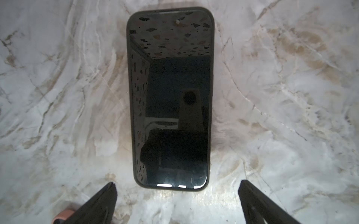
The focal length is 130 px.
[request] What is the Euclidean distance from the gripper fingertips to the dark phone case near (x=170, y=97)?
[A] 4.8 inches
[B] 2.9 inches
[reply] B
